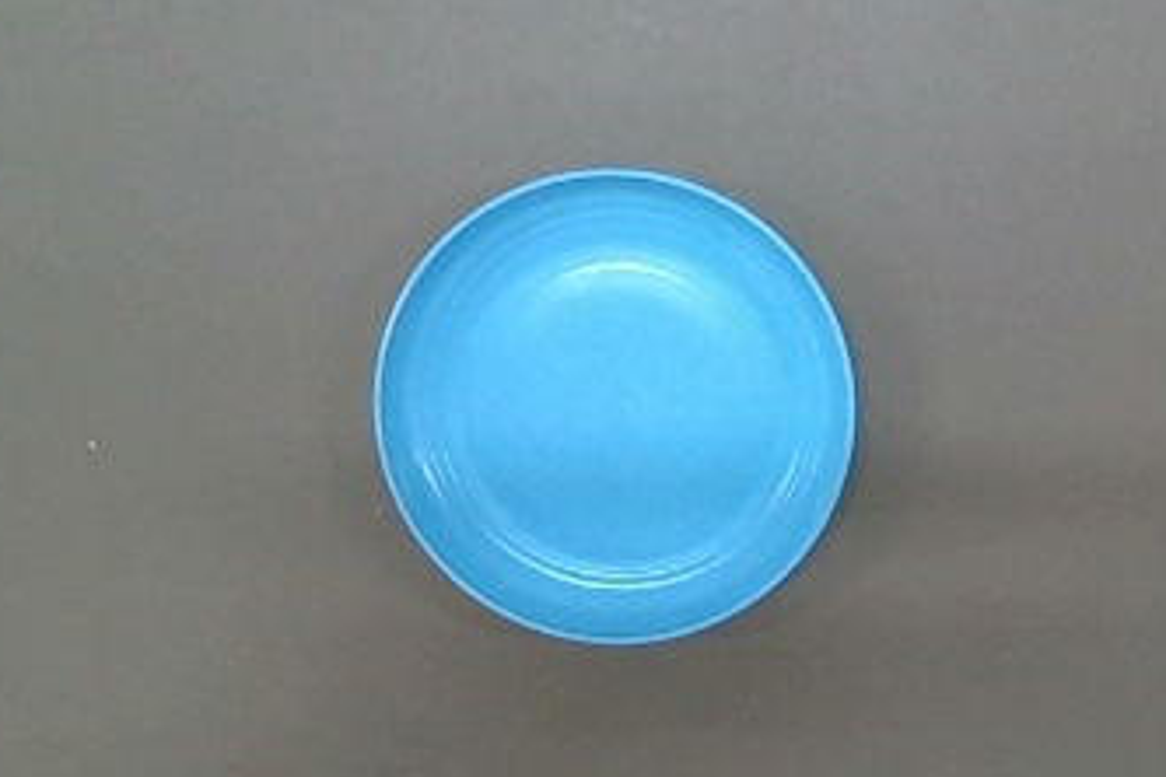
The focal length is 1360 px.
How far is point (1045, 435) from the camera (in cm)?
58.5
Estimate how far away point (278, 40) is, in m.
0.57
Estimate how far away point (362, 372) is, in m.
0.58
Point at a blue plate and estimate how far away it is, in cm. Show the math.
Location: (611, 379)
Endpoints: (376, 406), (852, 406)
Span in the image = 852 - 376 = 476 px
Physical span ≈ 19.7 cm
Distance = focal length × physical span / span in the image = 1360 × 19.7 / 476 = 56.3 cm
